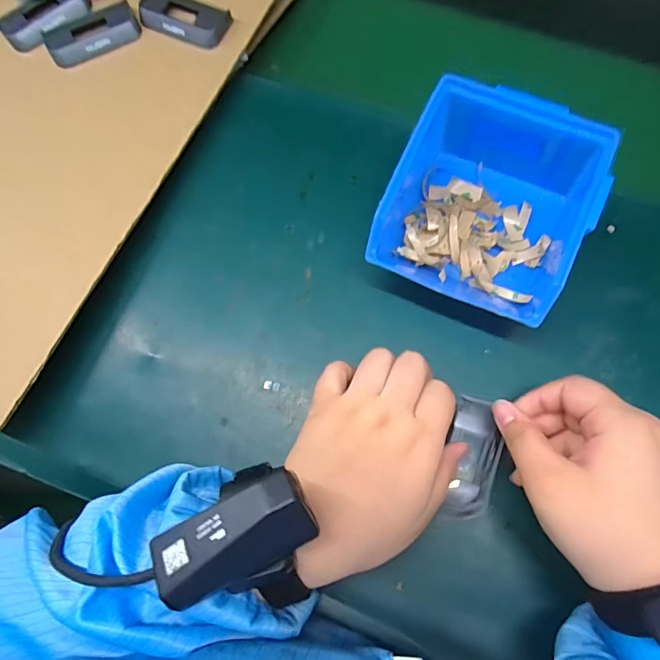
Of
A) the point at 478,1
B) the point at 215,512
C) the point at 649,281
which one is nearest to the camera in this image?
the point at 215,512

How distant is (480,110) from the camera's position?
31.6 cm

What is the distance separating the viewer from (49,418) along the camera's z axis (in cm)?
32.7

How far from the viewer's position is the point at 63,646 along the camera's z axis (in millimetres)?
203

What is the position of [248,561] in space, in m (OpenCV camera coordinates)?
(-0.035, 0.101, 0.192)

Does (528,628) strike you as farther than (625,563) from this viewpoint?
Yes

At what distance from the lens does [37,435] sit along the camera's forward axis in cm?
32.4

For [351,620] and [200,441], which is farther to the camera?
[200,441]

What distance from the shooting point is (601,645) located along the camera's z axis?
0.214m

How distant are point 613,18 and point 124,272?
0.798 meters

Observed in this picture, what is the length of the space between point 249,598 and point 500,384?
0.205 metres

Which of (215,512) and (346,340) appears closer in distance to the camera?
(215,512)

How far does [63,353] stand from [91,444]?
6.6cm

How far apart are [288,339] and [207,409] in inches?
2.94

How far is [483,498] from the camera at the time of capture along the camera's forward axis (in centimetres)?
27.4

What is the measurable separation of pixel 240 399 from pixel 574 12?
2.630 feet

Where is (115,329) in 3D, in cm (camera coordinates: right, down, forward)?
(-15.6, 0.1, 34.6)

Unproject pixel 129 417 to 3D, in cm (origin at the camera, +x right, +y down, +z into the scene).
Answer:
(-14.0, 6.3, 32.5)

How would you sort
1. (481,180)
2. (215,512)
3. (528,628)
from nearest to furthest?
1. (215,512)
2. (528,628)
3. (481,180)

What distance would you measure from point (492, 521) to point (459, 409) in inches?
3.05

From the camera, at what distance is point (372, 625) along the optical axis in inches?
10.43

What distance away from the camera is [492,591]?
27.2 centimetres

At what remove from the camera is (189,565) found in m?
0.184
